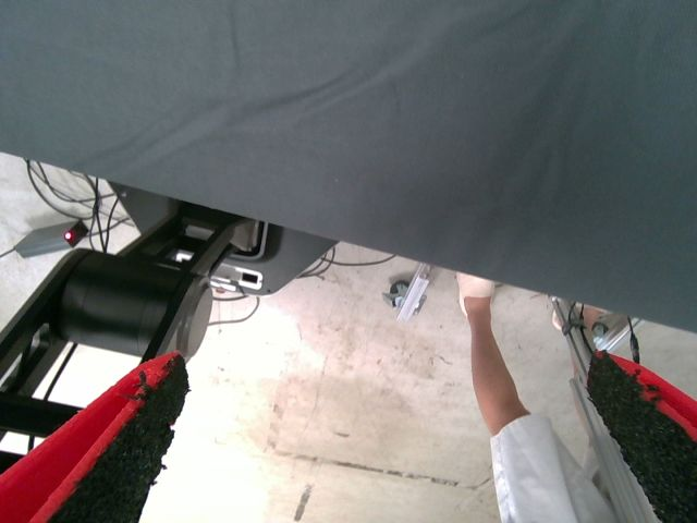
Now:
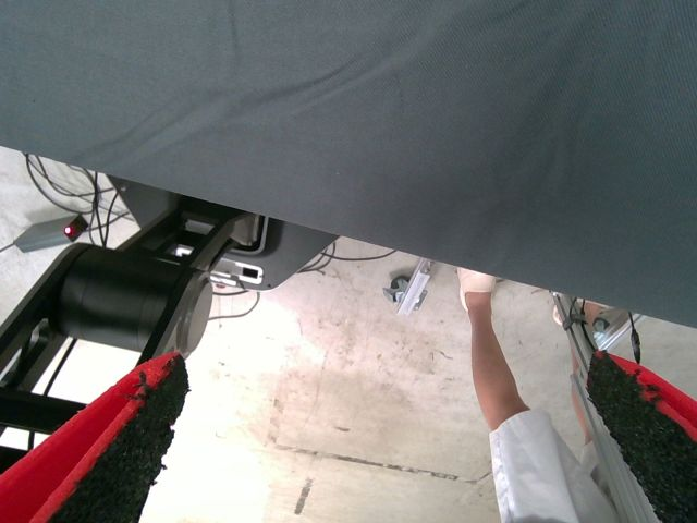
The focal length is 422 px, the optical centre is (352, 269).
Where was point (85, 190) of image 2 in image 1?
[86, 195]
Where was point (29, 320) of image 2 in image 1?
[30, 326]
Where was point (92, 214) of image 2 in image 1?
[92, 219]
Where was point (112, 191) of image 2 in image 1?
[113, 197]
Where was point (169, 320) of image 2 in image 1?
[169, 325]
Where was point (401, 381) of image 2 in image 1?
[400, 387]
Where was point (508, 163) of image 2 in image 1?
[503, 170]
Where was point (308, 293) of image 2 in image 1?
[308, 298]
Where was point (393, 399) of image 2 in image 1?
[393, 404]
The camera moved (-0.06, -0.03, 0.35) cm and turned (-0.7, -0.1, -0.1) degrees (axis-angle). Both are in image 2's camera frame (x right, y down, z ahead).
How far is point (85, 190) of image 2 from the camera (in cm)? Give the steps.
In image 1: (86, 195)
Lens distortion: small
Corrected for the turn = (86, 195) rotated by (0.7, 0.1, 0.1) degrees = (87, 189)
Parallax in x = 87 − 85 = 2 px, too small to triangulate
Estimated depth ≈ 125.9 cm
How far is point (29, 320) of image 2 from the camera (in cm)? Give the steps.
In image 1: (30, 326)
Lens distortion: small
Corrected for the turn = (30, 326) rotated by (0.7, 0.1, 0.1) degrees = (32, 320)
Parallax in x = 32 − 29 = 3 px, too small to triangulate
Estimated depth ≈ 43.6 cm
